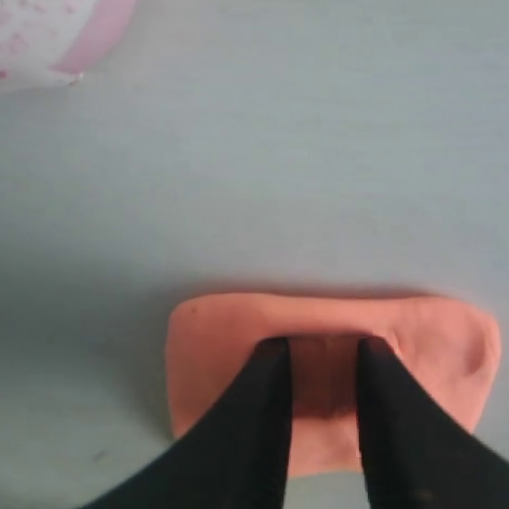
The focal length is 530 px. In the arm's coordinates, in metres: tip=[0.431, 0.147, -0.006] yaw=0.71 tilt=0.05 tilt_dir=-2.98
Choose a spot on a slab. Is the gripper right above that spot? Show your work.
Slab: pixel (435, 339)
Where the gripper would land: (326, 375)
Gap right in the picture ≈ 0.025 m
Gap up in the picture ≈ 0.009 m
Picture right, in the arm's axes = (cos(yaw), sin(yaw)) = (cos(0.71), sin(0.71)) = (0.758, 0.652)
Picture up, in the arm's axes = (-sin(yaw), cos(yaw)) = (-0.652, 0.758)
Move = gap right × picture right + gap up × picture up = 0.025 × (0.758, 0.652) + 0.009 × (-0.652, 0.758) = (0.013, 0.023) m
Goal = tip + move = (0.431, 0.147) + (0.013, 0.023) = (0.444, 0.170) m
Length of the move = √(0.013² + 0.023²) = 0.026 m
Lined up (within 0.02 m)? 0.026 ≥ 0.02, so no
